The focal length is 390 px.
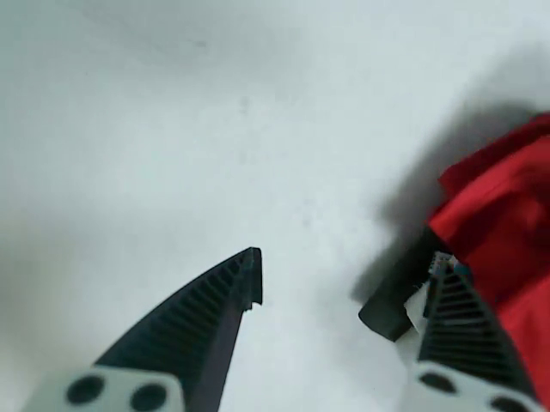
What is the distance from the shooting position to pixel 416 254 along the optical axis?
21.9 cm

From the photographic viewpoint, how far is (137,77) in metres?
0.199

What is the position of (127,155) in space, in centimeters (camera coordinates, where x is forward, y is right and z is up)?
(20.6, -8.3, 2.7)

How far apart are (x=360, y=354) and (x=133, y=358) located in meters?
0.186

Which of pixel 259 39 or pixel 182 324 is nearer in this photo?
pixel 182 324

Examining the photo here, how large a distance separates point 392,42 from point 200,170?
122 mm

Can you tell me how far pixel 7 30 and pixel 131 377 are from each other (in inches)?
7.74

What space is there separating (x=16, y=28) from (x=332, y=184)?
0.583ft

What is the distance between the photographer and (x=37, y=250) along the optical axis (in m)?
0.212

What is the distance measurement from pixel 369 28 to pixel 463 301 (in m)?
0.155

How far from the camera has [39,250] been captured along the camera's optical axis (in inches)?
8.36

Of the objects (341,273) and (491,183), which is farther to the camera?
(341,273)

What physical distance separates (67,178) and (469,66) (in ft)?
0.730

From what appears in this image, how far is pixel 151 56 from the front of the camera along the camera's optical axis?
0.198 meters

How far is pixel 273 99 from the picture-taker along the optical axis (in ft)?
0.676

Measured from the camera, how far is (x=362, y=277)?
230mm

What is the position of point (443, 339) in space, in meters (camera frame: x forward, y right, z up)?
(0.088, 0.036, -0.030)

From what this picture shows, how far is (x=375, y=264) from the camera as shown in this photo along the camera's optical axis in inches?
9.02

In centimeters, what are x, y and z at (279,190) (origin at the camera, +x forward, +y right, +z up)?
(21.6, -0.2, 0.9)

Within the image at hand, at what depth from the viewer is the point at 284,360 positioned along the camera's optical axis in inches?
9.36
